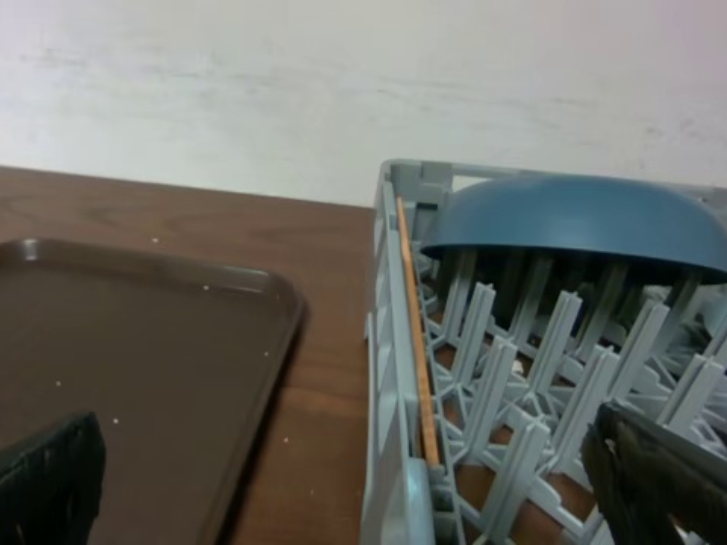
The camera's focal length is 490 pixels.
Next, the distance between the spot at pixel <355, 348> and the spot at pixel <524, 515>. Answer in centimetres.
16.4 cm.

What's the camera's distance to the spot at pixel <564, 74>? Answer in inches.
21.1 in.

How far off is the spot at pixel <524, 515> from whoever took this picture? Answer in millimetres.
272 mm.

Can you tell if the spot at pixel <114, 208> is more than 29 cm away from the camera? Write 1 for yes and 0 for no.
1

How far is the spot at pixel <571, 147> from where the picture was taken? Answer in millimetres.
573 mm.

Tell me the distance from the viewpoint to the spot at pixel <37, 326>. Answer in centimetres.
35.8 cm.

